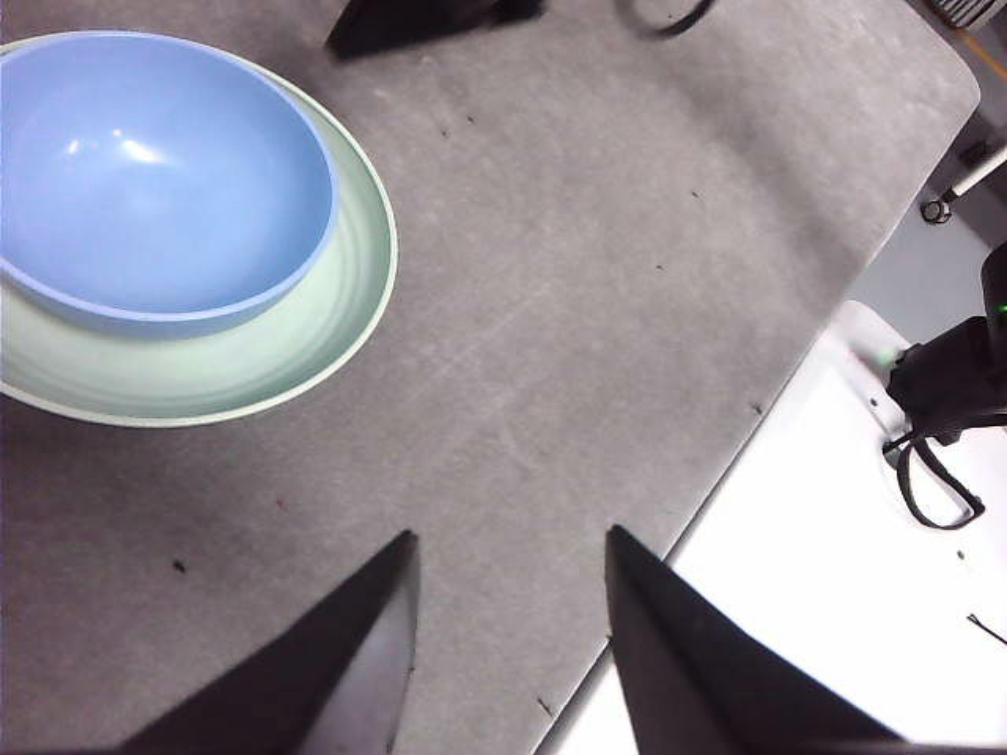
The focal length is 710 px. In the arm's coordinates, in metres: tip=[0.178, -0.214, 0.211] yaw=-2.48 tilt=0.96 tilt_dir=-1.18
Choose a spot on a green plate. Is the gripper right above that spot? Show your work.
Green plate: pixel (60, 368)
Going straight down, the gripper lands at: (346, 702)
Error right in the image ≈ -0.121 m
Error up in the image ≈ 0.100 m
Image right, in the arm's axes = (cos(yaw), sin(yaw)) = (cos(-2.48), sin(-2.48)) = (-0.789, -0.614)
Image up, in the arm's axes = (-sin(yaw), cos(yaw)) = (0.614, -0.789)
Move = error right × image right + error up × image up = -0.121 × (-0.789, -0.614) + 0.100 × (0.614, -0.789) = (0.157, -0.005) m
Target = tip + move = (0.178, -0.214) + (0.157, -0.005) = (0.335, -0.219) m
Length of the move = √(0.157² + (-0.005)²) = 0.157 m
Lined up (within 0.02 m)? 0.157 ≥ 0.02, so no
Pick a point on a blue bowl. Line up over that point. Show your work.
Blue bowl: pixel (169, 189)
Going straight down, the gripper lands at: (346, 702)
Error right in the image ≈ -0.108 m
Error up in the image ≈ 0.202 m
Image right, in the arm's axes = (cos(yaw), sin(yaw)) = (cos(-2.48), sin(-2.48)) = (-0.789, -0.614)
Image up, in the arm's axes = (-sin(yaw), cos(yaw)) = (0.614, -0.789)
Move = error right × image right + error up × image up = -0.108 × (-0.789, -0.614) + 0.202 × (0.614, -0.789) = (0.209, -0.093) m
Target = tip + move = (0.178, -0.214) + (0.209, -0.093) = (0.387, -0.307) m
Length of the move = √(0.209² + (-0.093)²) = 0.229 m
Lined up before the move (within 0.02 m)? 0.229 ≥ 0.02, so no
